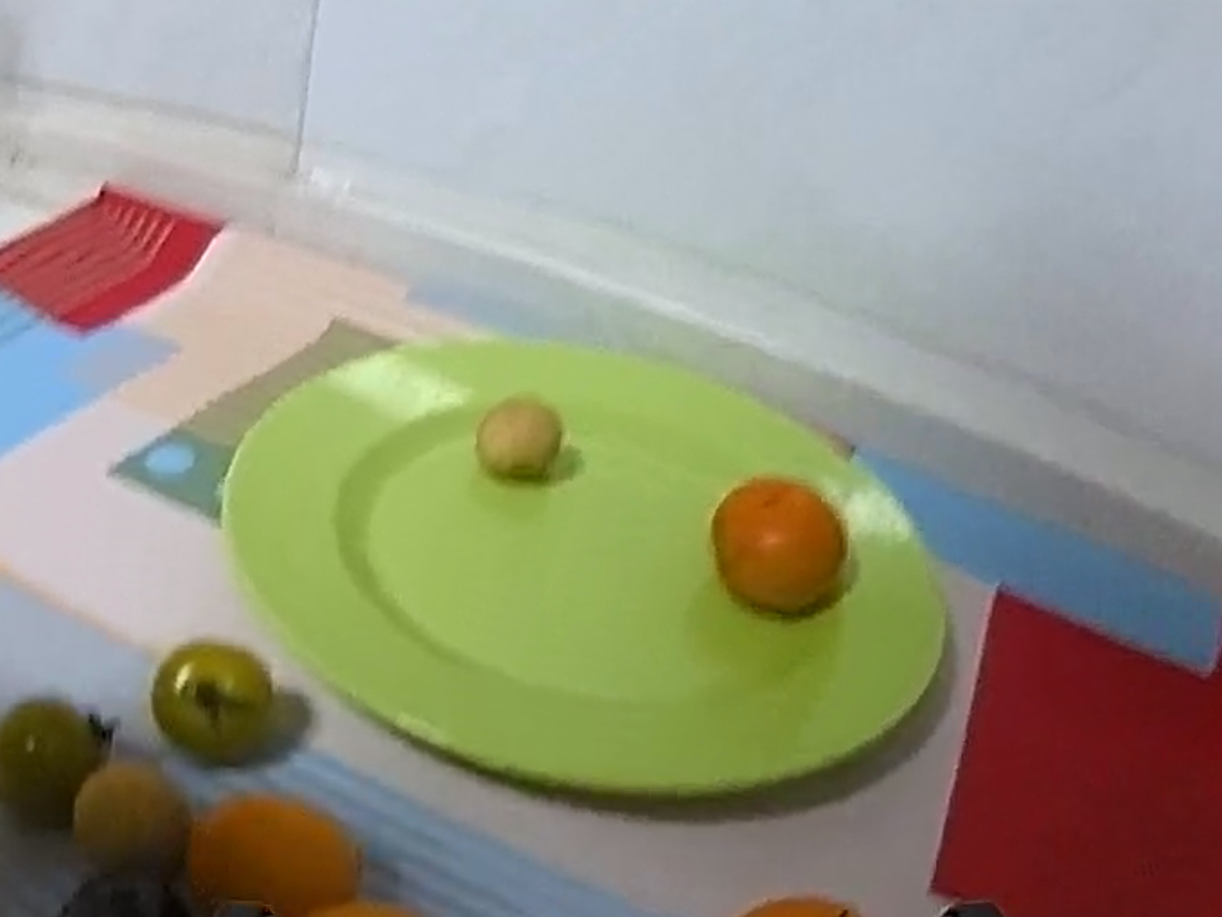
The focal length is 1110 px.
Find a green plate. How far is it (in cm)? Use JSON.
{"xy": [547, 633], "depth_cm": 30.7}
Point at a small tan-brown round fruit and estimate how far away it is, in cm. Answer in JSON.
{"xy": [126, 811], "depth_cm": 21.0}
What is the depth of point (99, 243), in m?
0.45
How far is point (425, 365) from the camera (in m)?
0.38
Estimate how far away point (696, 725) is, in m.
0.28
